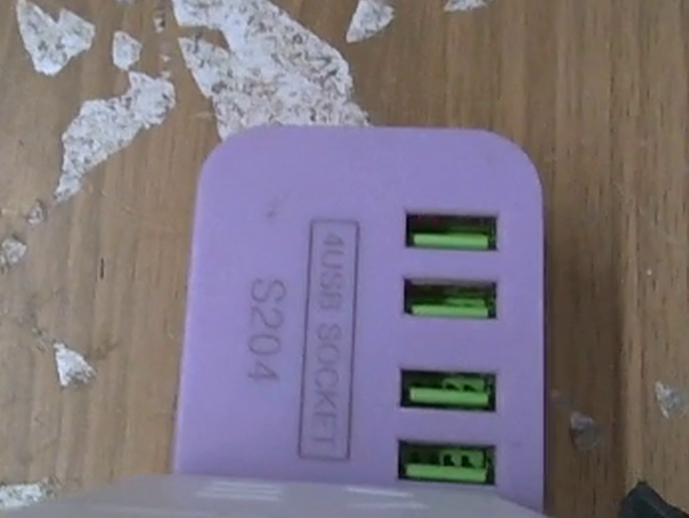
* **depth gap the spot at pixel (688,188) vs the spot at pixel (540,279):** 3 centimetres
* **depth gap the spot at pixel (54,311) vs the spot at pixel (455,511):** 6 centimetres
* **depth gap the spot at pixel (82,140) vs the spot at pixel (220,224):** 4 centimetres
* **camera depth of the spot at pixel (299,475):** 10 centimetres
